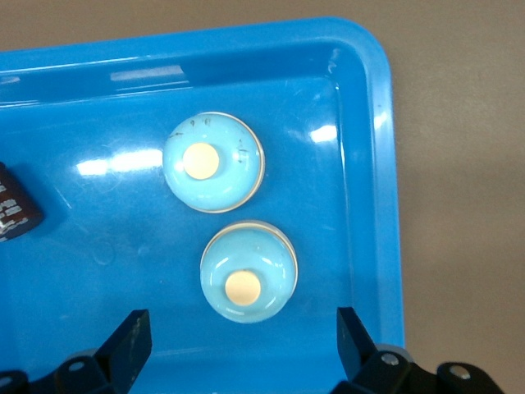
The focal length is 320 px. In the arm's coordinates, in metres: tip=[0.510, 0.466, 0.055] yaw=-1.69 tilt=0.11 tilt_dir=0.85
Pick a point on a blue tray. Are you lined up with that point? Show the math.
Blue tray: pixel (117, 245)
Where the gripper would land: (246, 304)
Offset right in the picture: about -0.097 m
Offset up in the picture: about 0.025 m
Picture right, in the arm's axes = (cos(yaw), sin(yaw)) = (cos(-1.69), sin(-1.69)) = (-0.119, -0.993)
Picture up, in the arm's axes = (-sin(yaw), cos(yaw)) = (0.993, -0.119)
Move = offset right * picture right + offset up * picture up = -0.097 * (-0.119, -0.993) + 0.025 * (0.993, -0.119) = (0.036, 0.093) m
Goal = tip + move = (0.510, 0.466) + (0.036, 0.093) = (0.546, 0.559) m
Distance to move = sqrt(0.036^2 + 0.093^2) = 0.100 m
Lined up (within 0.02 m)? 0.100 >= 0.02, so no
